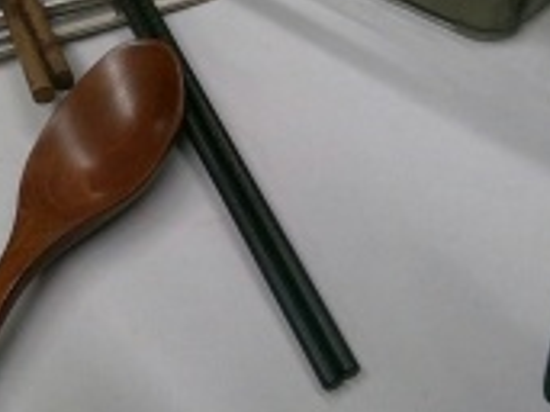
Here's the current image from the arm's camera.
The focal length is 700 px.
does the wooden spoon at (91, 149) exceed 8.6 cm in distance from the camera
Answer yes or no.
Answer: yes
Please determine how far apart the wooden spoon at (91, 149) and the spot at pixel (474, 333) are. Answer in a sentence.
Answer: The distance of the wooden spoon at (91, 149) from the spot at pixel (474, 333) is about 10.3 cm.
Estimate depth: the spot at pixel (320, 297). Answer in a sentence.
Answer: Looking through the camera, the spot at pixel (320, 297) is about 16.3 cm away.
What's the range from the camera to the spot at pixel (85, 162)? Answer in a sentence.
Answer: The spot at pixel (85, 162) sits 18.1 cm from the camera.
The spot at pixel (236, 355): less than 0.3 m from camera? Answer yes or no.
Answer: yes
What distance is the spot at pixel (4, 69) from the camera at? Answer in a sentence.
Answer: The spot at pixel (4, 69) appears at a camera distance of 22.6 cm.
